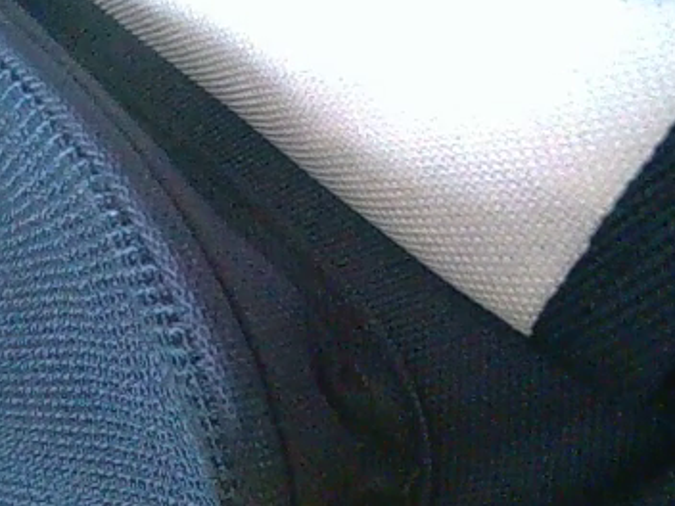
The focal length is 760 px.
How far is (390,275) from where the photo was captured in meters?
0.099

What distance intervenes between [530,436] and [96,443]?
0.063 metres

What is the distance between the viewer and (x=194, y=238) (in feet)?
0.287

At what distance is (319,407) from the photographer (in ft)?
0.293

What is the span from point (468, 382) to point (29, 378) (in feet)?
0.237

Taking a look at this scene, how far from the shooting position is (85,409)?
0.113 m

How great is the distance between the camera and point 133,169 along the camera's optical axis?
0.091m

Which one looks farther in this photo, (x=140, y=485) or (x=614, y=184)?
(x=140, y=485)

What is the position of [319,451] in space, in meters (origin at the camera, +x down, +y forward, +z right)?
(0.023, 0.087, -0.002)

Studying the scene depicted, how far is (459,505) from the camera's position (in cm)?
9.6

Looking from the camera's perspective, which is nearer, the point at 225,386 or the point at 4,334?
the point at 225,386

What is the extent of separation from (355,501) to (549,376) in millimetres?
28

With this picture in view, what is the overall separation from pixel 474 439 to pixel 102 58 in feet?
0.256

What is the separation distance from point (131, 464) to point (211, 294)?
0.039m

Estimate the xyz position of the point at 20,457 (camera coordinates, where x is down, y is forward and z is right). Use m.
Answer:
(0.035, 0.123, -0.055)

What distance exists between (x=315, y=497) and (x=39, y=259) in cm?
5.8

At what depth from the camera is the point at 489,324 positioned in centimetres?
9.5

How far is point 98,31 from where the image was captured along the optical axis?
0.117m

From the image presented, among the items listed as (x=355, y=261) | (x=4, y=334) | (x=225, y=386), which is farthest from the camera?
(x=4, y=334)

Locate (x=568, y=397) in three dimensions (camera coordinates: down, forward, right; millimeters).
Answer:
(17, 94, 27)

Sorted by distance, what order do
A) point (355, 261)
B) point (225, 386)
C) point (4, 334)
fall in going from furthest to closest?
point (4, 334), point (355, 261), point (225, 386)

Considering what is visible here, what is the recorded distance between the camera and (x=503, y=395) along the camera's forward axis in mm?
95
